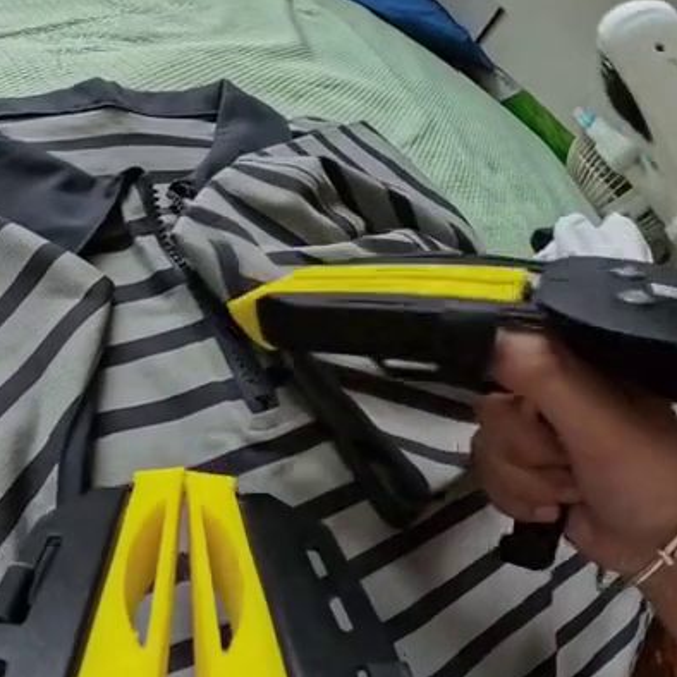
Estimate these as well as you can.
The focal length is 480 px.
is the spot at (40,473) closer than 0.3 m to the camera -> Yes.
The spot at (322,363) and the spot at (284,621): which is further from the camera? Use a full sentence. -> Comparing how far the spot at (322,363) and the spot at (284,621) are from the camera, the farther is the spot at (322,363).
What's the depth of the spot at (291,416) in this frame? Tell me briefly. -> The depth of the spot at (291,416) is 0.221 m.
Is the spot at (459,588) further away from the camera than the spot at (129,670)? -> Yes.
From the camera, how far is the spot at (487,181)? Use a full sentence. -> In camera coordinates, the spot at (487,181) has a depth of 0.563 m.
